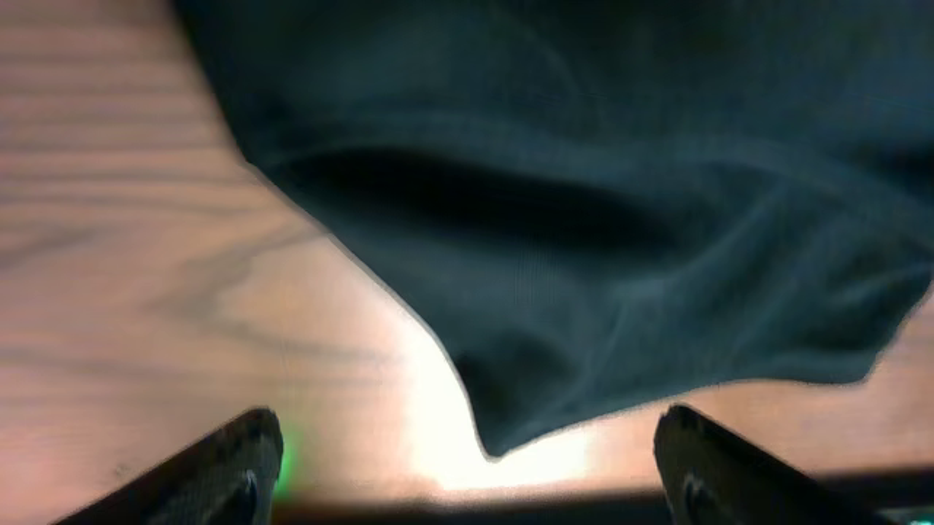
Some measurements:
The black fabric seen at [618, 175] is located 7.4 centimeters from the end effector's fingertips.
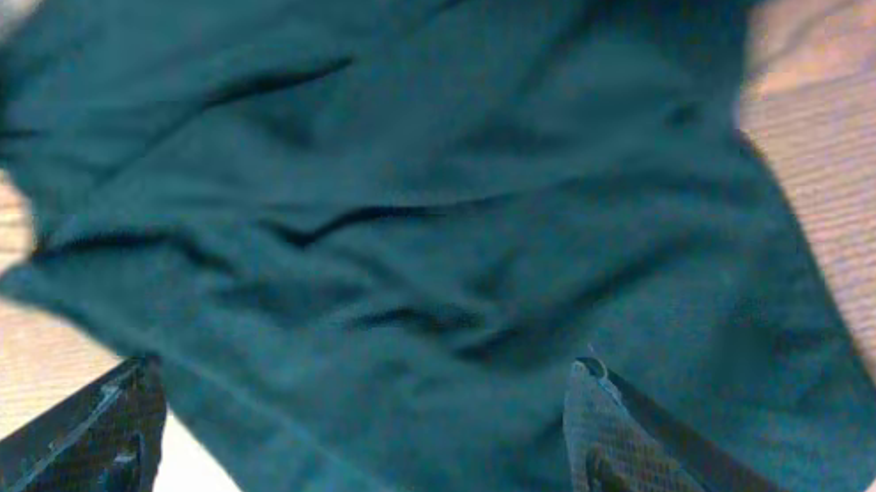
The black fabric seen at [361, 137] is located 21.5 centimeters from the end effector's fingertips.
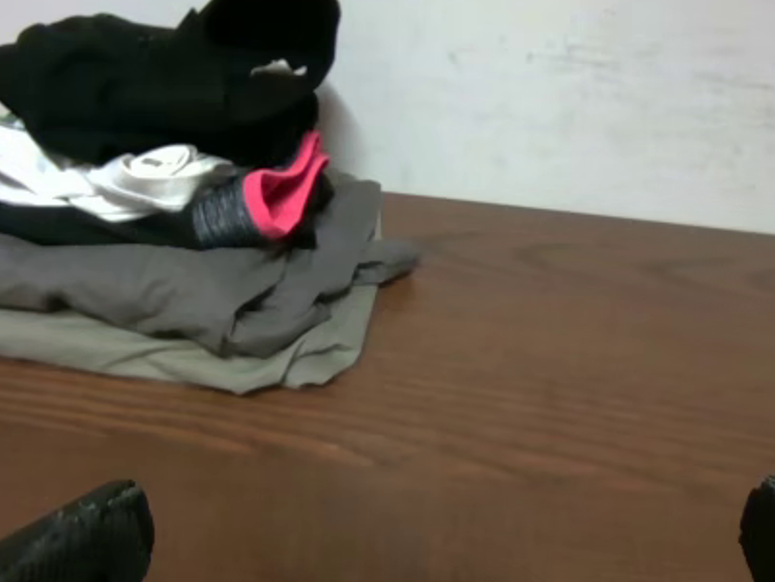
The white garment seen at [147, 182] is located 34.8 centimeters from the end effector's fingertips.
